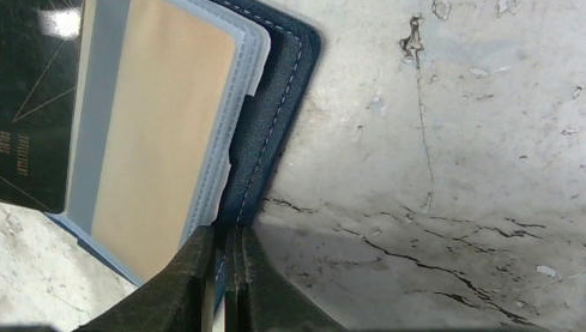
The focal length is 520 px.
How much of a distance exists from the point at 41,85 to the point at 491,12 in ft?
0.406

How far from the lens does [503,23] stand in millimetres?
106

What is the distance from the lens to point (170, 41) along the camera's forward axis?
0.131 metres

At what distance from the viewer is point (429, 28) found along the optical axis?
11.2cm

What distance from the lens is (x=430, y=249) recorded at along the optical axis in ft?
0.420

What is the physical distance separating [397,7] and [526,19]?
0.99 inches

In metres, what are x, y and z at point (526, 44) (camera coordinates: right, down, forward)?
(0.045, -0.024, 0.105)

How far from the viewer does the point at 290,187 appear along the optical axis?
14.0 cm

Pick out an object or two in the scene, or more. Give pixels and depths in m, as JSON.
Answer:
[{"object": "yellow-gold rectangular plastic card", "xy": [156, 121], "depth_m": 0.139}, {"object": "navy-blue folding card holder", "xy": [282, 85], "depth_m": 0.126}]

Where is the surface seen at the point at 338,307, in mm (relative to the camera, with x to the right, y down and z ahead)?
(12, 39, 145)

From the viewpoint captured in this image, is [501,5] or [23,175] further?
[23,175]

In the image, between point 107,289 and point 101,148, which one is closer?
point 101,148

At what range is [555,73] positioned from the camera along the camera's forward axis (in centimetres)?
10.5

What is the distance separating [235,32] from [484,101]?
0.188 ft

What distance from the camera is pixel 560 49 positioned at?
103 mm

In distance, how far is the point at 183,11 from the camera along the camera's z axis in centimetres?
12.8

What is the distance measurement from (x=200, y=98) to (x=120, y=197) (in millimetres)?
46

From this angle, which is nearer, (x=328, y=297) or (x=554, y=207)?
(x=554, y=207)
